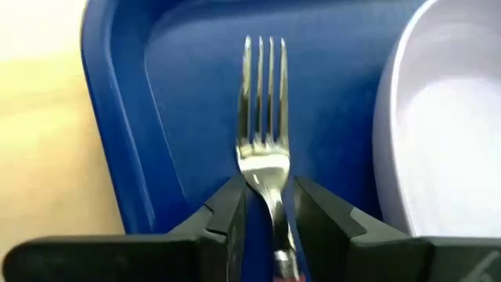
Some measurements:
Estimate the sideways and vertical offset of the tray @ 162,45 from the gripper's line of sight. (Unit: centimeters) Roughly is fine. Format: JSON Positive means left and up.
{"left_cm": 5, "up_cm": 6}
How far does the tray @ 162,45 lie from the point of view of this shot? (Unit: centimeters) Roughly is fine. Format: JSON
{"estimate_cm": 12}
